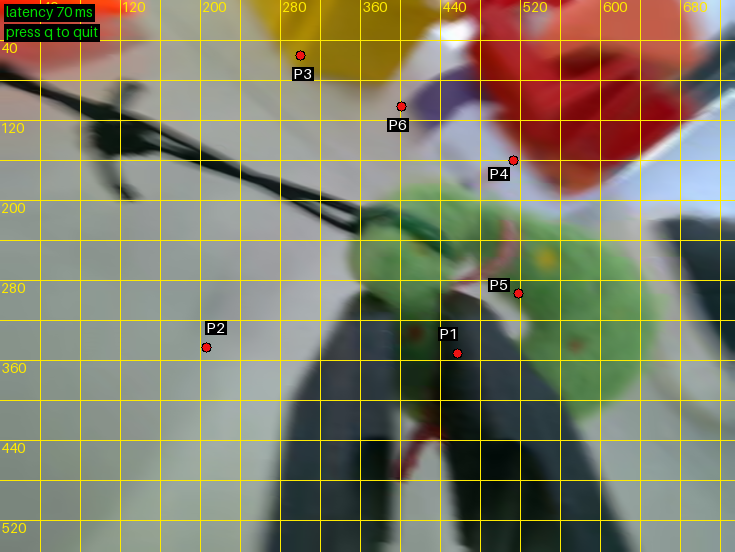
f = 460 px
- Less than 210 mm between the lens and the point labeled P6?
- no
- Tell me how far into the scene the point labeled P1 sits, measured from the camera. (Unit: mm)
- 71 mm
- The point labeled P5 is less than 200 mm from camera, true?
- yes
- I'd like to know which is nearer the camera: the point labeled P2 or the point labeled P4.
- the point labeled P2
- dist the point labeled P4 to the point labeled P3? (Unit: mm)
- 162 mm
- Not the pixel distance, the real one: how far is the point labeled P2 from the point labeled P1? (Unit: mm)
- 107 mm
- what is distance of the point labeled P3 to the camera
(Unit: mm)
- 307 mm
